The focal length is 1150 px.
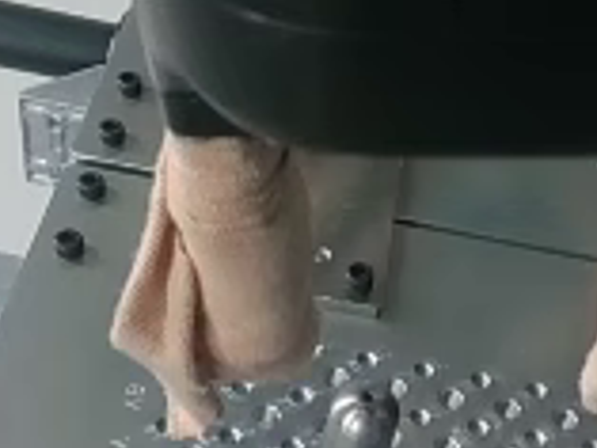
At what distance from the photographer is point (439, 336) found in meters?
0.41

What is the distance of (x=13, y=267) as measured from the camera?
431 millimetres

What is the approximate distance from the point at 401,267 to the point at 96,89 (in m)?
0.14

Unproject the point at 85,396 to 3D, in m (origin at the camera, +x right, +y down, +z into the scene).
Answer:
(-0.068, 0.055, 0.375)

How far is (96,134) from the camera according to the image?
0.45 m

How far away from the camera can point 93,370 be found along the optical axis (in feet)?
1.25

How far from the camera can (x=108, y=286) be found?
0.41 meters

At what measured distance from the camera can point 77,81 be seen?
19.62 inches

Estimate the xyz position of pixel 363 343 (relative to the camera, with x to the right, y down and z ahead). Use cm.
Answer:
(2.3, 4.2, 40.2)

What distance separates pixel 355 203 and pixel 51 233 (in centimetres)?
11.2

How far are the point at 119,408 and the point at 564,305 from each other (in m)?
0.17

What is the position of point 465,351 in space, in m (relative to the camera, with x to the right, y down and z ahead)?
(0.059, 0.045, 0.404)

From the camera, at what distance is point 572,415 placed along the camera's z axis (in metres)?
0.39

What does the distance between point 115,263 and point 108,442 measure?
0.243 feet

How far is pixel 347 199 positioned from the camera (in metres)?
0.44

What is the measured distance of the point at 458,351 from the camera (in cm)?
40.3
